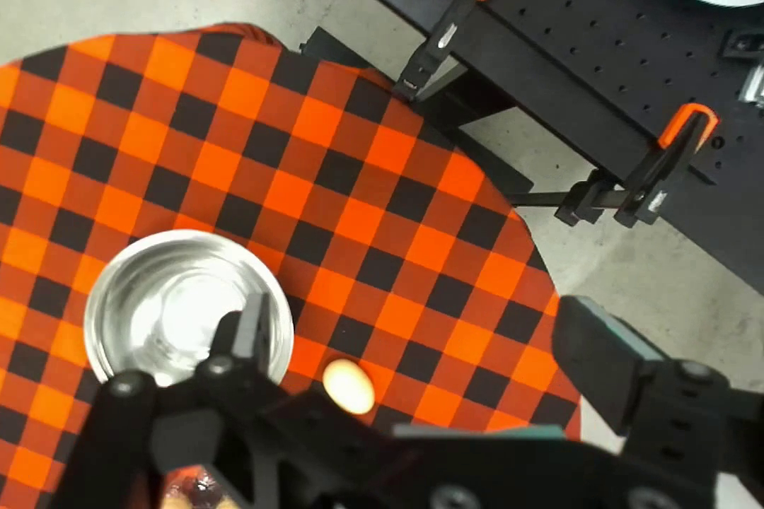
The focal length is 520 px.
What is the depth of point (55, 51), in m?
0.536
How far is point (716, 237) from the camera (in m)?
0.451
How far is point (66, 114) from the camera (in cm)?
54.4
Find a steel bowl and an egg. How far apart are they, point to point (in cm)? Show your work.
Steel bowl: pixel (184, 274), depth ≈ 53.8 cm
Egg: pixel (347, 382), depth ≈ 53.9 cm
Offset across the image ≈ 20.4 cm
Depth offset = 53.9 - 53.8 = 0.1 cm
Straight-line distance = sqrt(offset across the image^2 + depth offset^2) = sqrt(20.4^2 + 0.1^2) = 20.4 cm
